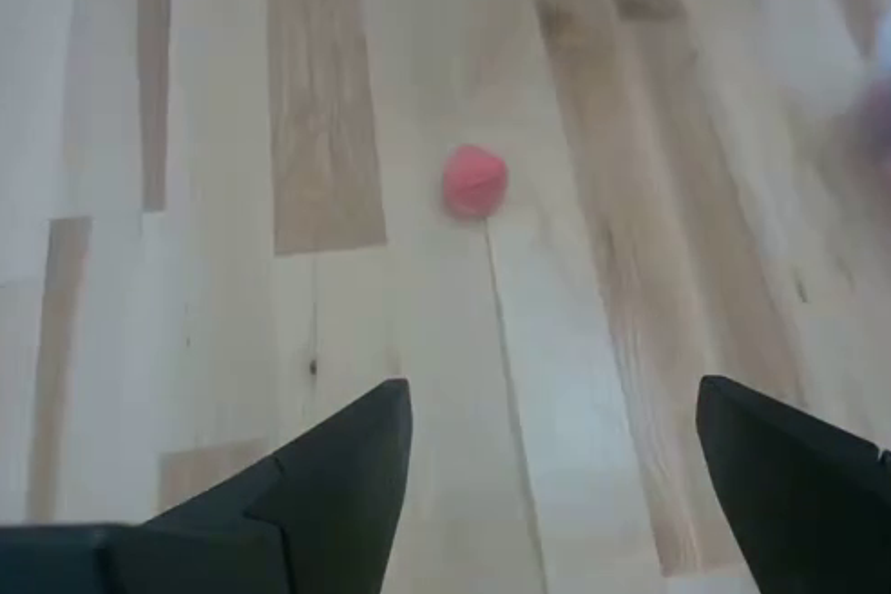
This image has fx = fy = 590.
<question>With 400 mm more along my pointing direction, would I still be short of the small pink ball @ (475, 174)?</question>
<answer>No.</answer>
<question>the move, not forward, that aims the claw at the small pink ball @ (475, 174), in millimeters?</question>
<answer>21 mm to the left and 18 mm up.</answer>
